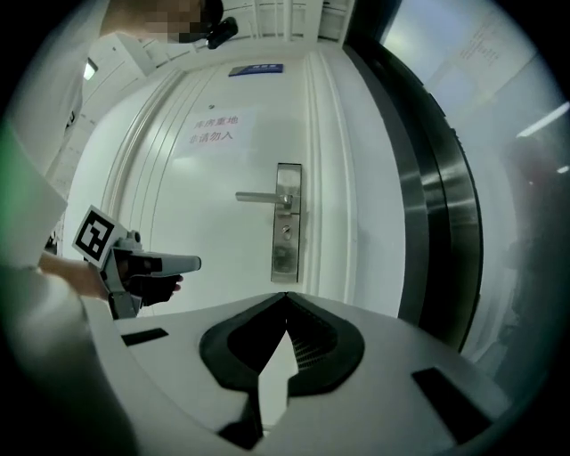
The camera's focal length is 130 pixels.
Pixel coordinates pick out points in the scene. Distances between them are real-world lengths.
- How distant is pixel (378, 117) from pixel (223, 286)?
- About 80.6 centimeters.
- For the log: distance between pixel (355, 209) and pixel (264, 177)?
- ~26.1 centimeters
- Estimate depth: pixel (316, 103).
- Somewhere near 37.4 centimeters.
- Does pixel (355, 209) lie farther from the camera than pixel (378, 117)? Return a boolean.
- False
- Work out how far pixel (380, 264) is from pixel (321, 234).
- I'd say 18.5 centimeters.
- Which has the larger distance to the camera, pixel (264, 177) or pixel (321, 234)?
- Pixel (264, 177), it's more distant.
